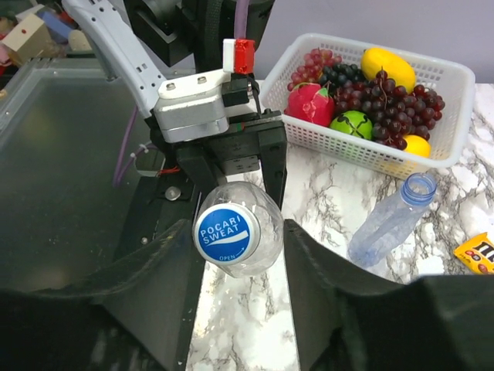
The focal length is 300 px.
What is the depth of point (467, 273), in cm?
46.3
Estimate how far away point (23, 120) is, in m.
0.726
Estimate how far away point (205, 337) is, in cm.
44.3
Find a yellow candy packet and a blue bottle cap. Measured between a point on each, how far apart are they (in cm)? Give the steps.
Yellow candy packet: pixel (475, 253), depth ≈ 46.1 cm
Blue bottle cap: pixel (227, 229), depth ≈ 14.0 cm
Offset in the image plane ≈ 36.8 cm
Depth offset = 46.1 - 14.0 = 32.1 cm
Total distance = √(offset in the image plane² + depth offset²) = √(36.8² + 32.1²) = 48.8 cm
